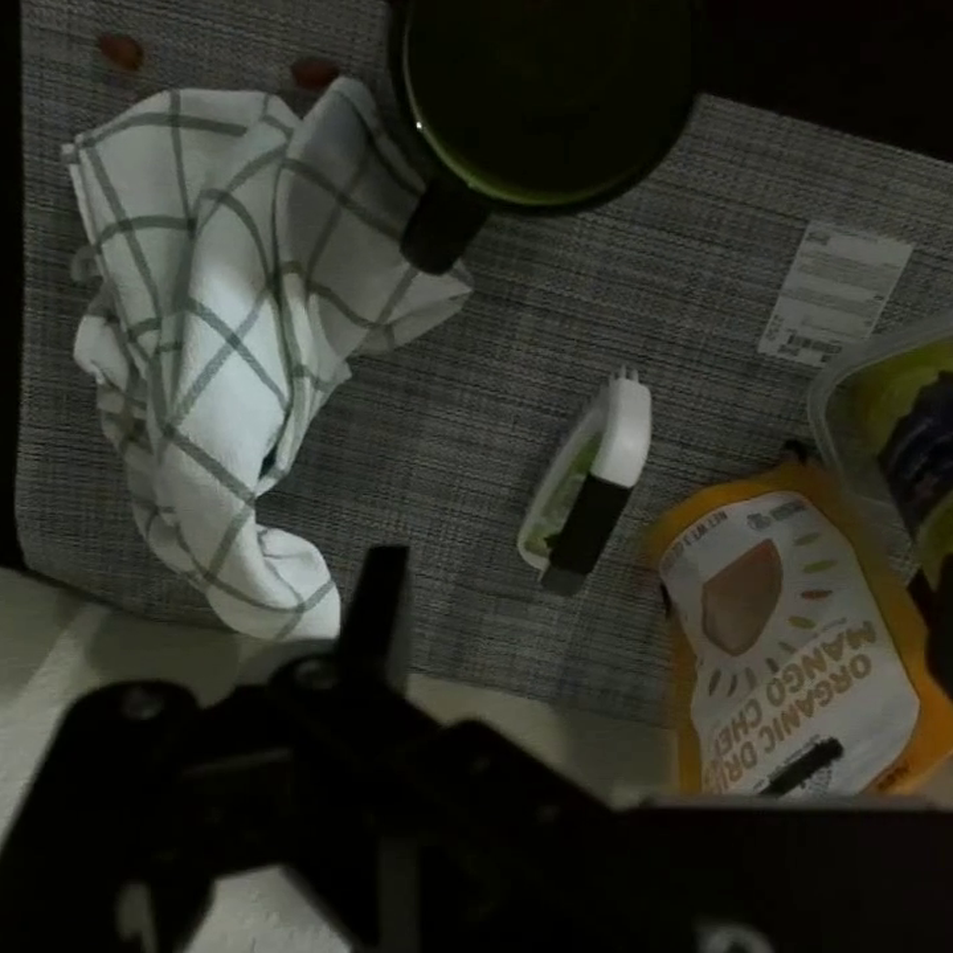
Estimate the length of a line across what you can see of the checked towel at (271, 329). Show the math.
Physical size ≈ 21.3 cm
Edge pixels: (259, 93), (288, 635)
Size in pixels = √((288 - 259)² + (635 - 93)²) = 543 px
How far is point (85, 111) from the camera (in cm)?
39.7
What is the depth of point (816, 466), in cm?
44.6
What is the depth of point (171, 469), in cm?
32.6
